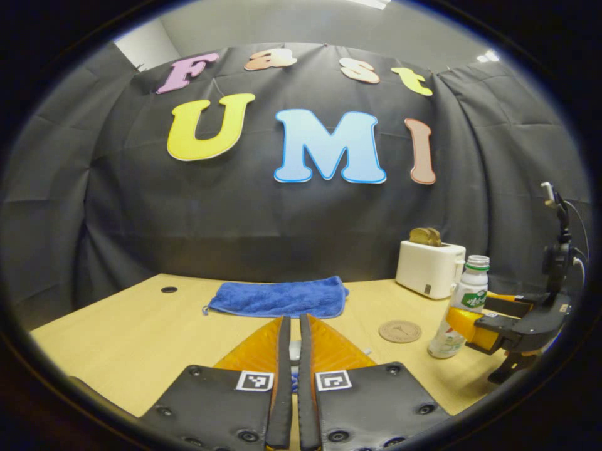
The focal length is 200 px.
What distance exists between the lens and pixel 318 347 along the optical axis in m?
0.090

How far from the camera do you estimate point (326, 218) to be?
0.684 m

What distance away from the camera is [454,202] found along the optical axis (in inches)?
28.55

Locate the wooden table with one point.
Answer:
[140, 338]

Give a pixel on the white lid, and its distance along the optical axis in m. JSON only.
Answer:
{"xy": [294, 351], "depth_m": 0.091}

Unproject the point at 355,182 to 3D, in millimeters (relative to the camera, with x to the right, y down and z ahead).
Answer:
(190, -171, 678)

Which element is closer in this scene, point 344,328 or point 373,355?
point 373,355

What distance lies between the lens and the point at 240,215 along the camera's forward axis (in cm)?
66.0

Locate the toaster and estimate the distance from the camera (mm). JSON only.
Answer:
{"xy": [429, 268], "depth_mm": 509}

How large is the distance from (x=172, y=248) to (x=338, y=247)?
0.615 meters

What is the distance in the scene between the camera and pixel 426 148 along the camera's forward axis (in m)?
0.701

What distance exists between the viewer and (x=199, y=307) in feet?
1.498

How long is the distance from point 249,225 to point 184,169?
341mm

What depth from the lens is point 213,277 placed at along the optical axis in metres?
0.685

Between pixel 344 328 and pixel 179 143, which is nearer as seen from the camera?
pixel 344 328

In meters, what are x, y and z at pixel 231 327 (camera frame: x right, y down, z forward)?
(-0.153, 0.256, 0.374)

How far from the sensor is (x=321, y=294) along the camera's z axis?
0.520 metres

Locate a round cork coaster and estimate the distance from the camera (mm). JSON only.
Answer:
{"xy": [399, 331], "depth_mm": 344}

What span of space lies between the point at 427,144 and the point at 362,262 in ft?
2.156

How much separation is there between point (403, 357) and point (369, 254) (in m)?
0.487

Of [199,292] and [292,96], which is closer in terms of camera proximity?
[199,292]

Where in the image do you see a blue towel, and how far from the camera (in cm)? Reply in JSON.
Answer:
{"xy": [278, 297], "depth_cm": 50.3}
